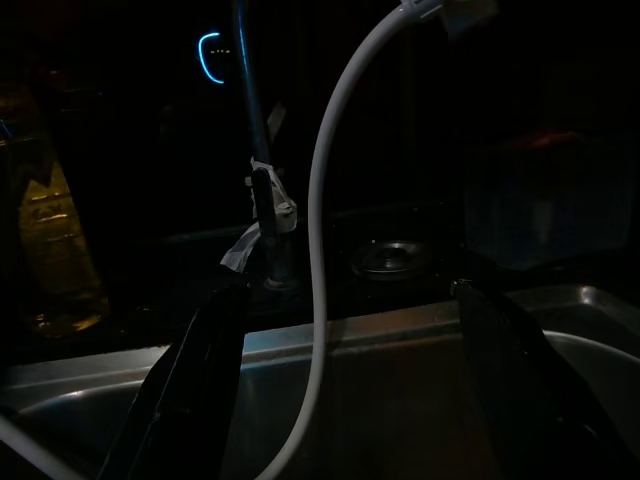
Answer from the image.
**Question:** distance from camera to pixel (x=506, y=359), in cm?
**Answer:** 8.0 centimetres

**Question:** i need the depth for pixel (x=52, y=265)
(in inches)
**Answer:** 14.3 inches

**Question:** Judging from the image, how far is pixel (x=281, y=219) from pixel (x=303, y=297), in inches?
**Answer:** 3.1 inches

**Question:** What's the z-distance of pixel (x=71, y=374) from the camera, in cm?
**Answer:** 33.5 centimetres

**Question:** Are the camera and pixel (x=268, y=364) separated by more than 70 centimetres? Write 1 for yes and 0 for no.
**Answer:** 0

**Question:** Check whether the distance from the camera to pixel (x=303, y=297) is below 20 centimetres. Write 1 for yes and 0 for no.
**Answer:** 0

